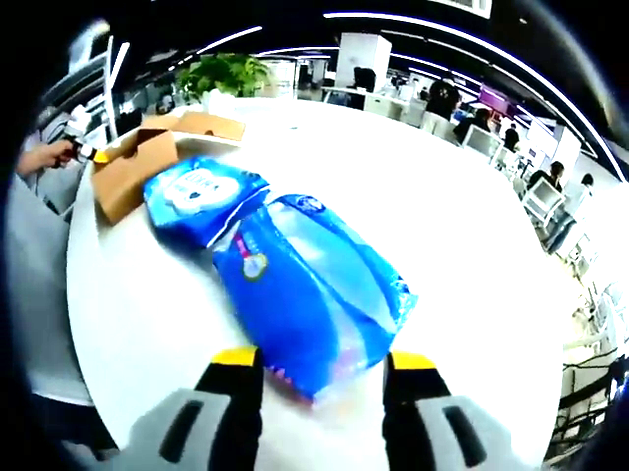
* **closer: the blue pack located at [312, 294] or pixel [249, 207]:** the blue pack located at [312, 294]
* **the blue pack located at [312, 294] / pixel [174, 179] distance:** 245 millimetres
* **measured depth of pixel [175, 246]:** 181 millimetres
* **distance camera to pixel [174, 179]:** 207 millimetres
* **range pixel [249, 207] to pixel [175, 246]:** 96 millimetres
